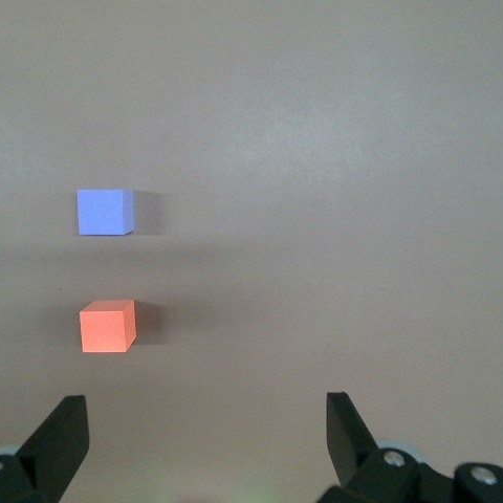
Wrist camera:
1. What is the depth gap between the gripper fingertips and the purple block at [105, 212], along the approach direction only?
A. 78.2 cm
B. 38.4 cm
B
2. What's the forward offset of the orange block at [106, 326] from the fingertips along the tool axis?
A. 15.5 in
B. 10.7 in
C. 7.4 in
A
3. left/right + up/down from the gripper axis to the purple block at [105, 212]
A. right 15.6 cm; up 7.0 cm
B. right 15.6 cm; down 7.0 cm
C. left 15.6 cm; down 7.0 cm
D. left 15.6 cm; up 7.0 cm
D
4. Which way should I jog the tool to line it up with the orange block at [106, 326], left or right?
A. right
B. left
B
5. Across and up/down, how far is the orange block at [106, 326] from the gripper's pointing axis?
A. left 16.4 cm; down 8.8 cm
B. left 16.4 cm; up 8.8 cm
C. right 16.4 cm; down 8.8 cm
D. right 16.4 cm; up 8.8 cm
A
